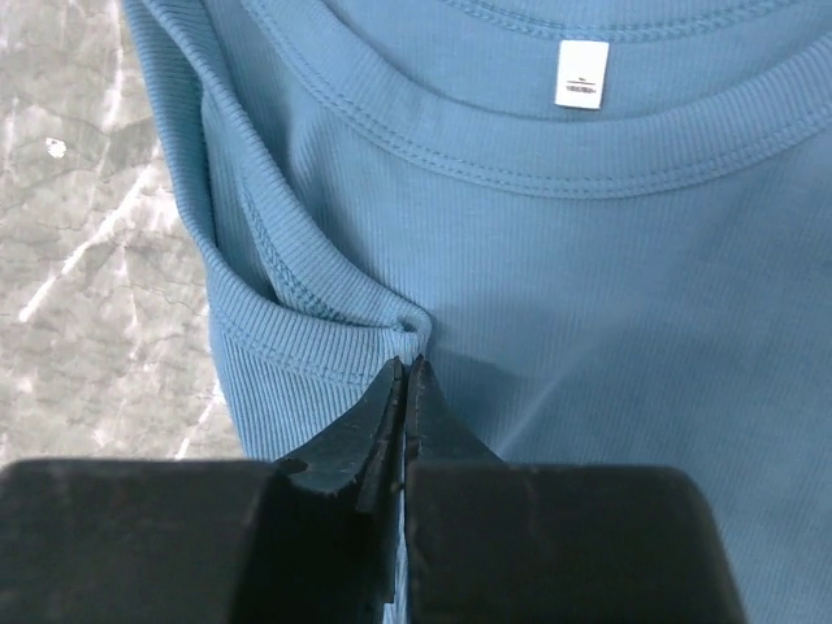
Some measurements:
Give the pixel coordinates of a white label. (581, 74)
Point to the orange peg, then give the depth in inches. I don't see the orange peg anywhere in the frame.
